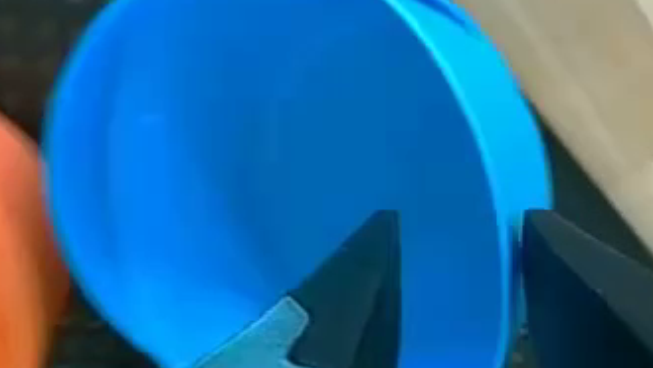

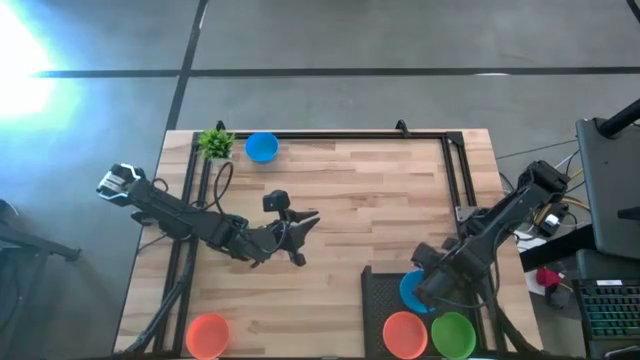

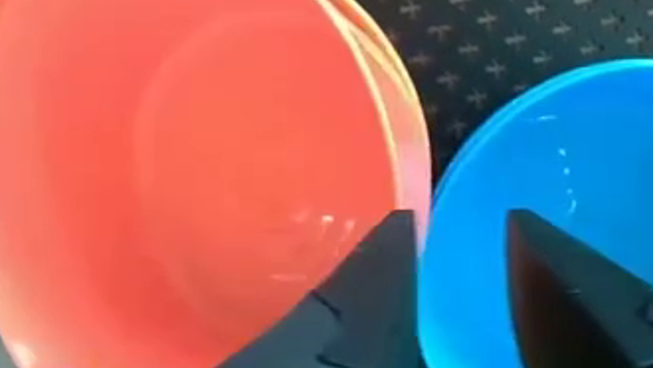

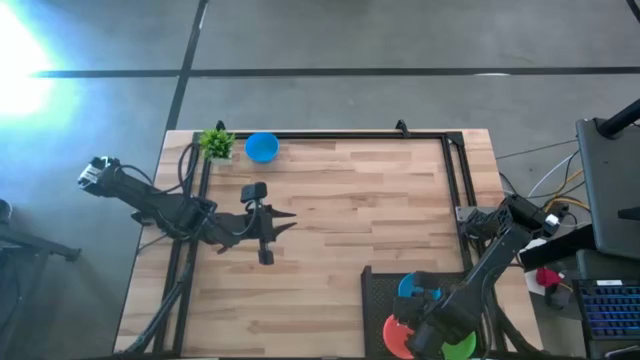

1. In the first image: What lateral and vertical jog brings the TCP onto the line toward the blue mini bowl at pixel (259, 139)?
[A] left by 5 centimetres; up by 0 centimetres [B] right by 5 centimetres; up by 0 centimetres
A
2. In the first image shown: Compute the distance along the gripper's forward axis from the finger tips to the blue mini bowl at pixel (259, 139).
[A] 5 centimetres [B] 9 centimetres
A
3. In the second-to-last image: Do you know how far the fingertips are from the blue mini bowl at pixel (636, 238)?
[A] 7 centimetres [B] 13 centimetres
B
